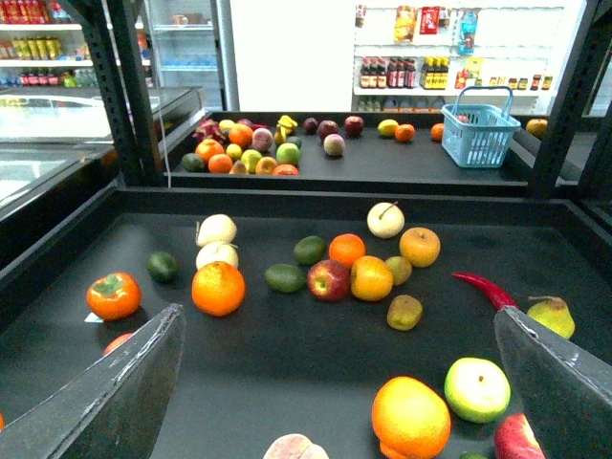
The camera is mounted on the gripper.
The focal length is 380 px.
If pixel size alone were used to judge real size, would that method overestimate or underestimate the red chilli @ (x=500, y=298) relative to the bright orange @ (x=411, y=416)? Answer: underestimate
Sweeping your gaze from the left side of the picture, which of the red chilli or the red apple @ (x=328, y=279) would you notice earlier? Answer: the red apple
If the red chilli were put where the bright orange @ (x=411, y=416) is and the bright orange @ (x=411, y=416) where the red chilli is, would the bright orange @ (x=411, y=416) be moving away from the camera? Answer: yes
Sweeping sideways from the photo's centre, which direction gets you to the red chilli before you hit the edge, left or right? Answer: right
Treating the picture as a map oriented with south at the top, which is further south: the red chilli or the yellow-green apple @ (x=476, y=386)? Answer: the red chilli
